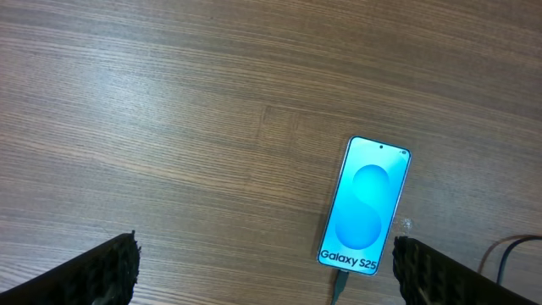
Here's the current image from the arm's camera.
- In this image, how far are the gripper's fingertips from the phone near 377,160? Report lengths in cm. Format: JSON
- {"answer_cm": 23.4}
